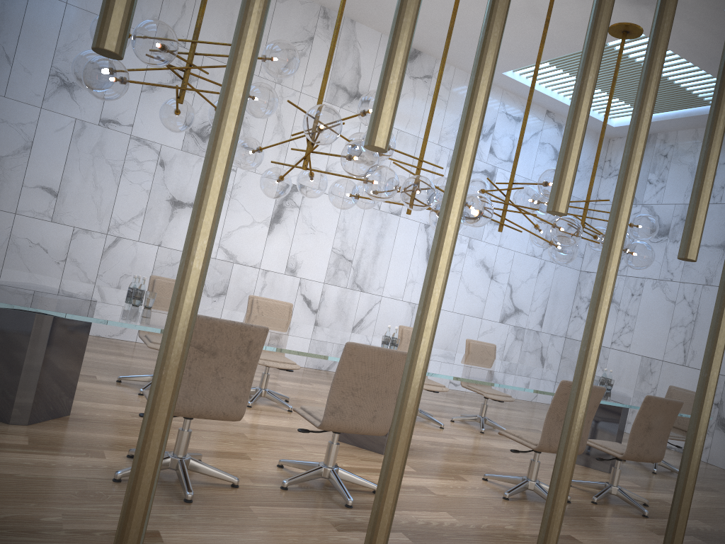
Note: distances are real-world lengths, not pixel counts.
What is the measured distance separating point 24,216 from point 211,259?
2228mm

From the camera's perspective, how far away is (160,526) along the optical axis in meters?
3.00

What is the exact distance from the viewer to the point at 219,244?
8.34 metres

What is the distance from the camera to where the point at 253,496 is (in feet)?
12.0

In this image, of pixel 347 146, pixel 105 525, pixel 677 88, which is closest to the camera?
pixel 105 525

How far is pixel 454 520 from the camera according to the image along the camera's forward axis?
4037 mm

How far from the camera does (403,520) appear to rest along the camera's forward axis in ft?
12.6

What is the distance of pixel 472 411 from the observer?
28.1 ft

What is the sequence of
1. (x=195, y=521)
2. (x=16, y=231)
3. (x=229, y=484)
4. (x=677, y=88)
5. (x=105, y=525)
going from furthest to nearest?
(x=677, y=88) → (x=16, y=231) → (x=229, y=484) → (x=195, y=521) → (x=105, y=525)

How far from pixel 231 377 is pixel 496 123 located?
799 cm

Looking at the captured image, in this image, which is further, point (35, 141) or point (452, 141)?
point (452, 141)

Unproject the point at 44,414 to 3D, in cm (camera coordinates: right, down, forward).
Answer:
(-208, 93, 412)

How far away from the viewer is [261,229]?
858cm

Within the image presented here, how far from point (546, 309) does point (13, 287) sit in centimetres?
910

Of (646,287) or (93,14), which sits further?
(646,287)

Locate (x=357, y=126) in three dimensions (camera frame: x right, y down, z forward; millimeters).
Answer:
(-67, -2116, 9133)

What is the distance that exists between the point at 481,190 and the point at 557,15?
2804 millimetres

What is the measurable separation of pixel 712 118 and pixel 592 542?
162 inches

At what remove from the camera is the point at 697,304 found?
9.42 meters

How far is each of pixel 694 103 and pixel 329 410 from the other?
826cm

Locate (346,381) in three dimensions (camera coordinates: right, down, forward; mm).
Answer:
(-98, 673, 3861)

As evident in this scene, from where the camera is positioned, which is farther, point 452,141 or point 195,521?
point 452,141

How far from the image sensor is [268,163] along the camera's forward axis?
855cm
